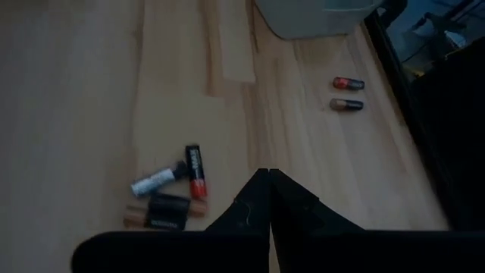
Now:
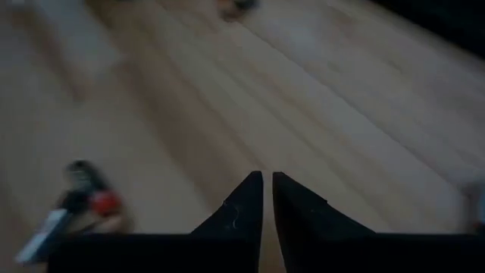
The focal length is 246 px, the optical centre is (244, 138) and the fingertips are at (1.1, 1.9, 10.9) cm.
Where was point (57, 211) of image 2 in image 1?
[166, 171]
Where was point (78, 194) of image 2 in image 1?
[187, 169]
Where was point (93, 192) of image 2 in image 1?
[197, 173]
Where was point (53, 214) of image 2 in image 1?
[163, 173]
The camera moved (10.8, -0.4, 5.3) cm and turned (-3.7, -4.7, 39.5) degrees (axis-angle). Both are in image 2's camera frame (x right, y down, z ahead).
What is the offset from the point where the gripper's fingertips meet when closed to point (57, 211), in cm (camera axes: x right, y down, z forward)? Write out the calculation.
Same point in image 1: (166, 171)
Lens distortion: small
Without the rotation = (166, 171) rotated by (3.7, 4.7, -39.5) degrees = (219, 190)
Disparity in x = 219 − 57 = 162 px
Pixels from centre = 219 − 244 = -25 px
Depth = (focal length × move right − pixels from centre × move ahead) ÷ disparity = (246 × 10.8 − (-25) × 5.3) ÷ 162 = (2656.8 − (-132.5)) ÷ 162 = 2789.3 ÷ 162 = 17.2 cm
Right of the camera ≈ -13.3 cm
Down from the camera ≈ 5.2 cm
From the fingertips = (right, down, depth) − fingertips = (-13.3, 5.2, 17.2) − (1.1, 1.9, 10.9) = (-14.4, 3.3, 6.3) cm
Between the fingers? no
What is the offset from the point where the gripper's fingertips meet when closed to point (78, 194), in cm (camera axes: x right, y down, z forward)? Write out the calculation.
Same point in image 1: (187, 169)
Lens distortion: small
Without the rotation = (187, 169) rotated by (3.7, 4.7, -39.5) degrees = (233, 176)
Disparity in x = 233 − 78 = 155 px
Pixels from centre = 233 − 244 = -11 px
Depth = (focal length × move right − pixels from centre × move ahead) ÷ disparity = (246 × 10.8 − (-11) × 5.3) ÷ 155 = (2656.8 − (-58.3)) ÷ 155 = 2715.1 ÷ 155 = 17.5 cm
Right of the camera = (x − centre x) × depth ÷ focal length = (78 − 244) × 17.5 ÷ 246 = -11.8 cm
Down from the camera = (y − centre y) × depth ÷ focal length = (194 − 138) × 17.5 ÷ 246 = 4.0 cm
From the fingertips = (right, down, depth) − fingertips = (-11.8, 4.0, 17.5) − (1.1, 1.9, 10.9) = (-12.9, 2.1, 6.6) cm
Between the fingers? no
